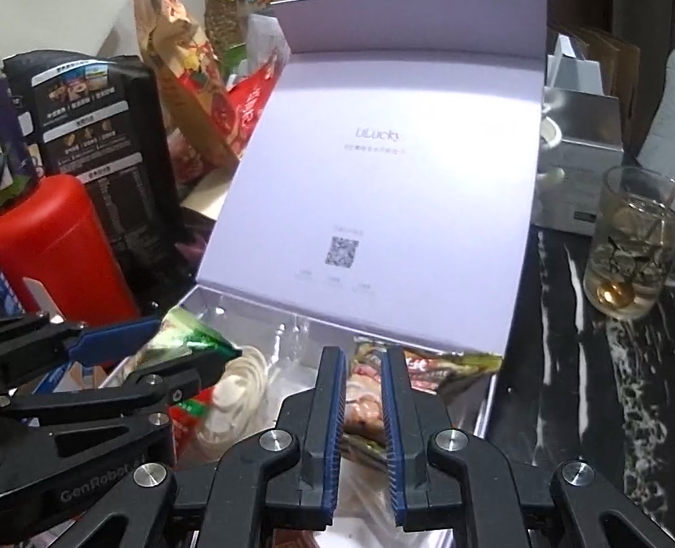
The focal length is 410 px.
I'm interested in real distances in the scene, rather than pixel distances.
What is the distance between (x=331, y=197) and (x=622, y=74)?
912mm

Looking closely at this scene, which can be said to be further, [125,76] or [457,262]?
[125,76]

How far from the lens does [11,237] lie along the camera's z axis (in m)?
0.221

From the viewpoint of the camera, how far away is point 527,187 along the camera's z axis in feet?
0.756

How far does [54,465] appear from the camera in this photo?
0.084m

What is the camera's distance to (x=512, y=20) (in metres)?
0.232

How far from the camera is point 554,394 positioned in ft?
0.824

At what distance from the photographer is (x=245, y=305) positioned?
27.7 centimetres

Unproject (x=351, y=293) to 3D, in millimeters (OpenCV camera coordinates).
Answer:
(9, 12, 253)

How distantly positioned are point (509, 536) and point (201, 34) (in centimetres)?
40.3

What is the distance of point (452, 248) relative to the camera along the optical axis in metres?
0.238

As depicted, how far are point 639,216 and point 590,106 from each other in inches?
5.17

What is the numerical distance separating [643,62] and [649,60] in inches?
4.42

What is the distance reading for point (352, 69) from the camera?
30.5cm

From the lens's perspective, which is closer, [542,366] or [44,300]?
[44,300]

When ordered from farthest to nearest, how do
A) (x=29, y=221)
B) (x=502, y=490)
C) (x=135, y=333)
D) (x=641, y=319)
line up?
(x=641, y=319) > (x=29, y=221) > (x=135, y=333) > (x=502, y=490)

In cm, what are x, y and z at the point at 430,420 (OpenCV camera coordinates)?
(2.2, 3.5, 9.2)

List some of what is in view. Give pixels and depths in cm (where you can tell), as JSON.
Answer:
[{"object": "green packet", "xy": [191, 339], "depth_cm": 19.4}, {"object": "glass mug", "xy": [640, 248]}, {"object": "dark marble table", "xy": [640, 396], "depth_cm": 23.1}]
